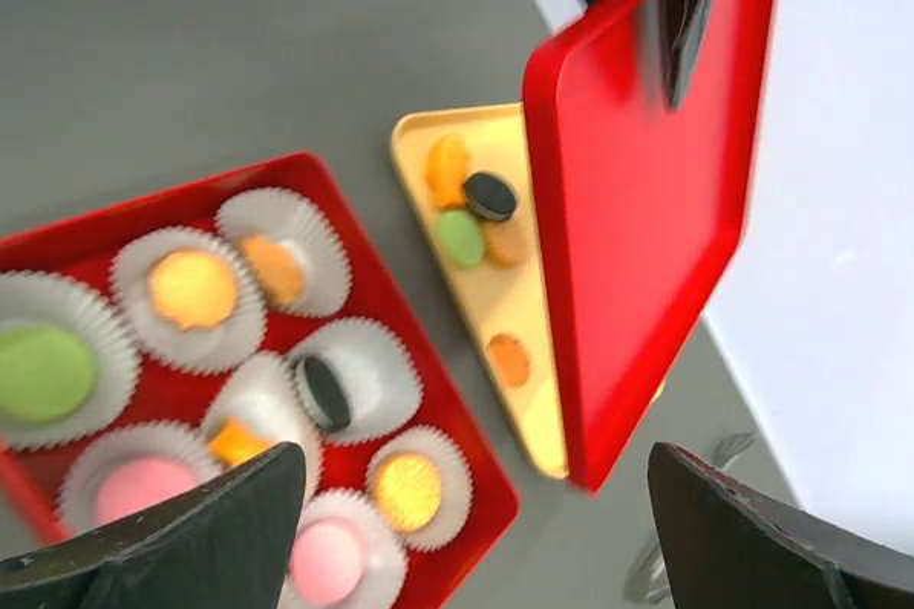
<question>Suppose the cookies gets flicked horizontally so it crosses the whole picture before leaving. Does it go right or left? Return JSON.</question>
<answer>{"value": "right"}</answer>
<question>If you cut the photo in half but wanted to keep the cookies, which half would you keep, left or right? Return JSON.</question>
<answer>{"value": "left"}</answer>
